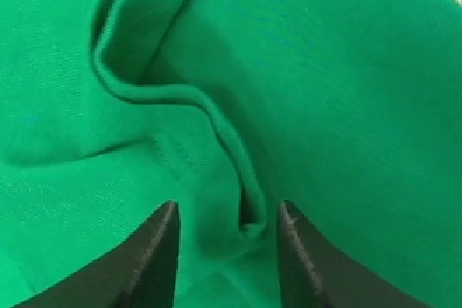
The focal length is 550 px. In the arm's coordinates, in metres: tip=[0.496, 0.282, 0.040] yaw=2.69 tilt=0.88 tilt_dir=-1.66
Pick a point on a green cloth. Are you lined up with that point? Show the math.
Green cloth: at (77, 14)
Where the gripper would land if lowered vertically: (234, 210)
Gap right in the picture ≈ -0.058 m
Gap up in the picture ≈ 0.058 m
Picture right, in the arm's axes = (cos(yaw), sin(yaw)) = (cos(2.69), sin(2.69)) = (-0.900, 0.436)
Picture up, in the arm's axes = (-sin(yaw), cos(yaw)) = (-0.436, -0.900)
Move = gap right × picture right + gap up × picture up = -0.058 × (-0.900, 0.436) + 0.058 × (-0.436, -0.900) = (0.027, -0.077) m
Target = tip + move = (0.496, 0.282) + (0.027, -0.077) = (0.523, 0.205) m
Length of the move = √(0.027² + (-0.077)²) = 0.082 m
Lined up (within 0.02 m)? 0.082 ≥ 0.02, so no
